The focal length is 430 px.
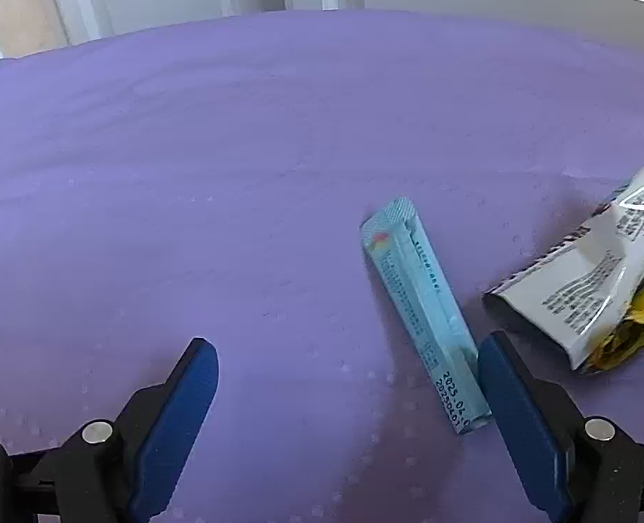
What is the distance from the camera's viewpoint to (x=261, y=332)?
144mm

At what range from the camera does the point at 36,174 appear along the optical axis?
0.702ft

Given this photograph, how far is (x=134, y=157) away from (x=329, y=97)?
113 mm

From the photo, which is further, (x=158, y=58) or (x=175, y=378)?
(x=158, y=58)

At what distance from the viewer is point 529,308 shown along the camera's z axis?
0.118 m

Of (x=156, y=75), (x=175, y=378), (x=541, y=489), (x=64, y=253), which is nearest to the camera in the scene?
(x=541, y=489)

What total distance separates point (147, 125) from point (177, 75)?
0.060 metres

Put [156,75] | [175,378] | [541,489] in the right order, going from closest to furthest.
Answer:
1. [541,489]
2. [175,378]
3. [156,75]

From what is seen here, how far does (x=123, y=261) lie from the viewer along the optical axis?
16.8cm

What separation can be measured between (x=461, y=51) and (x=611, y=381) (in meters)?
0.229

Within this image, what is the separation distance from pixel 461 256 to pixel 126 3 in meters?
0.619

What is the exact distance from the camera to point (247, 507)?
108mm

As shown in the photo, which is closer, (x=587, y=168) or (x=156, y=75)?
(x=587, y=168)

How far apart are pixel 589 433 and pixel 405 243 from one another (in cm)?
9.5

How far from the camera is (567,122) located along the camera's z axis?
20.2 centimetres

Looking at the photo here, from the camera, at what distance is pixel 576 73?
23.5cm

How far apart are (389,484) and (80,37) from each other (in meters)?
0.737

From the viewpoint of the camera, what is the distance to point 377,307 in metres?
0.146

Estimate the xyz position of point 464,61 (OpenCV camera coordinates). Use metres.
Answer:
(0.092, -0.129, 0.246)

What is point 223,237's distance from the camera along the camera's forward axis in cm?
17.1

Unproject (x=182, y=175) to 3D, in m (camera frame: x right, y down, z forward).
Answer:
(-0.068, -0.041, 0.197)

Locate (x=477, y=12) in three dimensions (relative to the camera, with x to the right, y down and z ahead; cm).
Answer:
(18.8, -30.3, 43.7)

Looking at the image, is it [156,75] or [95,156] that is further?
[156,75]
